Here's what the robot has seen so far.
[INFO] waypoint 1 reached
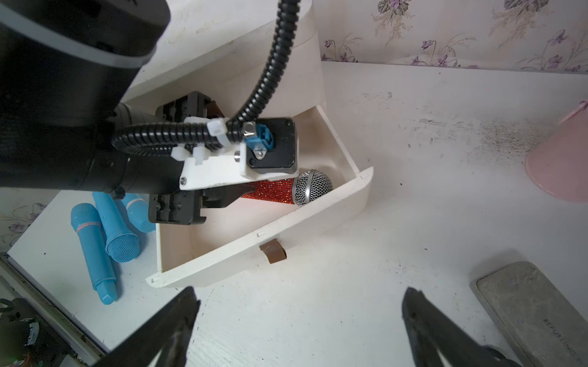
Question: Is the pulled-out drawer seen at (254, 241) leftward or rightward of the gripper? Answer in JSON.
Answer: {"estimate": "left"}

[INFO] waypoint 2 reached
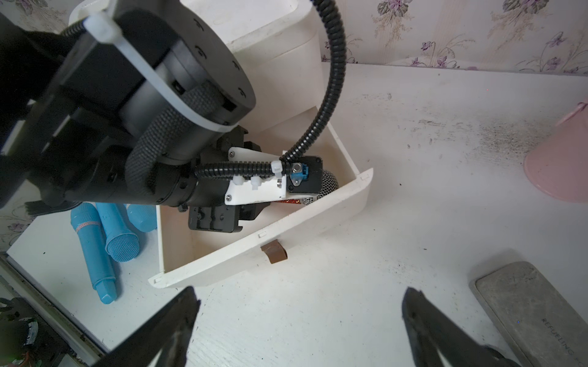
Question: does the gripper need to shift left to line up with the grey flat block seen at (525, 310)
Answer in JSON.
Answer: {"estimate": false}

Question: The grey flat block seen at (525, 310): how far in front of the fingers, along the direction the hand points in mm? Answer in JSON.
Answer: {"estimate_mm": 85}

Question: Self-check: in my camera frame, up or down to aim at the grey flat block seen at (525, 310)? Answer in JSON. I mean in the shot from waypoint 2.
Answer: {"estimate": "down"}

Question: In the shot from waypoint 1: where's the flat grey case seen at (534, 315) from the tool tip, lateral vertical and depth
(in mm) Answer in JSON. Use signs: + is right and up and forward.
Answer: {"right_mm": 262, "up_mm": -136, "forward_mm": 81}

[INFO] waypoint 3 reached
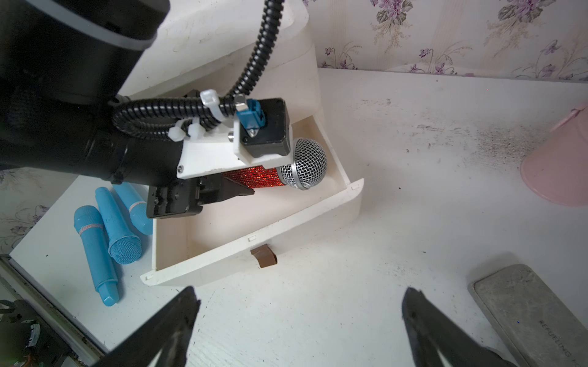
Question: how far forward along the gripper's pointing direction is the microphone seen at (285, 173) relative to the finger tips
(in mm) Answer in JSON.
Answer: {"estimate_mm": 168}

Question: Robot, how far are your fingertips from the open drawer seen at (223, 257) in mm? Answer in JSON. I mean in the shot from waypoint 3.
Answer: {"estimate_mm": 160}

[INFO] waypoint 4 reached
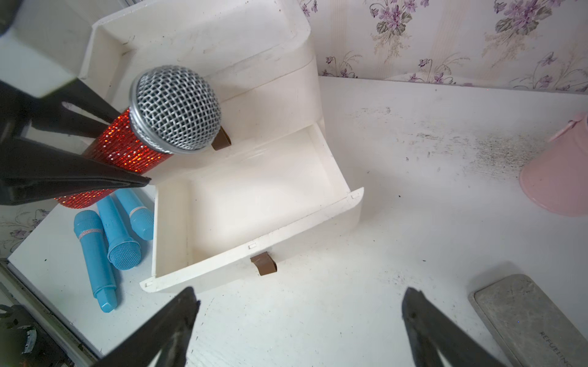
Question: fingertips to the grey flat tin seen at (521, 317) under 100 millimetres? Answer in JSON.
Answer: {"estimate": false}

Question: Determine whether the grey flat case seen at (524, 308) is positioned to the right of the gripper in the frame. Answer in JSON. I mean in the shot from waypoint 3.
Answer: {"estimate": true}

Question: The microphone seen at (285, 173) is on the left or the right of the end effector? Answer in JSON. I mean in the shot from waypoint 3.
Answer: {"estimate": "left"}

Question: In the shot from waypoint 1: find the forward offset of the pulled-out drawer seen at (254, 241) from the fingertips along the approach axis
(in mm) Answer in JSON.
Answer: {"estimate_mm": 108}

